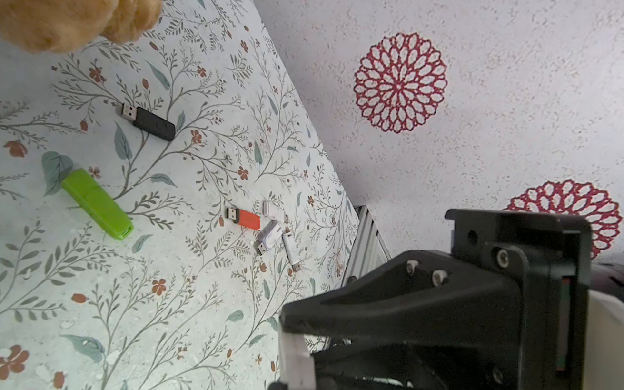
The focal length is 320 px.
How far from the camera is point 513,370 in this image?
0.360 ft

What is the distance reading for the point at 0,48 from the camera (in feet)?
0.787

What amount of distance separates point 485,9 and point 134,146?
0.580 m

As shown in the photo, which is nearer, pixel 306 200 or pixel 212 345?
pixel 212 345

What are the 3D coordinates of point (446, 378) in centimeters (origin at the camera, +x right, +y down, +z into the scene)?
(5.4, 6.9, 12.4)

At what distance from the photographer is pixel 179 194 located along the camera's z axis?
333mm

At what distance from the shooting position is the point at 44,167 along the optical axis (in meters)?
0.239

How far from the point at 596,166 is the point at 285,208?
23.84 inches

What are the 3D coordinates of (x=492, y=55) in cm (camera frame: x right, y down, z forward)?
(32.0, -23.1, 58.5)

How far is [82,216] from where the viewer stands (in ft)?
0.820

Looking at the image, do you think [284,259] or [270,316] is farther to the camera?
[284,259]

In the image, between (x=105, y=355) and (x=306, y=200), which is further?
(x=306, y=200)

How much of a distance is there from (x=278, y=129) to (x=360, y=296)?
0.429 meters

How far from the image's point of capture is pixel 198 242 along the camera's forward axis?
33.4 centimetres

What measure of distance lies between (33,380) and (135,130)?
20.7 cm

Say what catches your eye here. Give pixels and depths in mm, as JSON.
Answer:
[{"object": "black usb drive", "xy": [146, 120], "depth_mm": 320}, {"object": "lime-green usb drive", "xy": [97, 205], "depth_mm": 256}]

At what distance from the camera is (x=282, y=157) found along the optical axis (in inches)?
20.46

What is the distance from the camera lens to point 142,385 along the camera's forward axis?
24.5 cm
